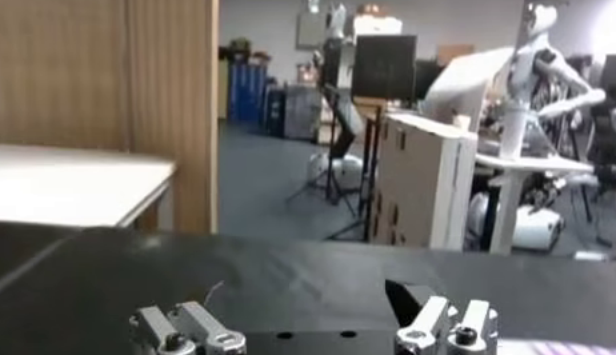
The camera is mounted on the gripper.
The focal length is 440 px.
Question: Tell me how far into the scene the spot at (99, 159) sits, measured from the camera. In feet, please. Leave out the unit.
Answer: 4

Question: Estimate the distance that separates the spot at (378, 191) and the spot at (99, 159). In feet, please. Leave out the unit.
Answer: 4

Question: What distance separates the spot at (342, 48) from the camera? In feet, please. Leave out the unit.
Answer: 10

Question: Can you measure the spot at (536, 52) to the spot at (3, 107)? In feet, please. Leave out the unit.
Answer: 9

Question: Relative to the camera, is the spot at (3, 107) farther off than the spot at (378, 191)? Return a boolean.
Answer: False

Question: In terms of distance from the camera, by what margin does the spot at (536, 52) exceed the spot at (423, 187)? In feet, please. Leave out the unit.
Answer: 4

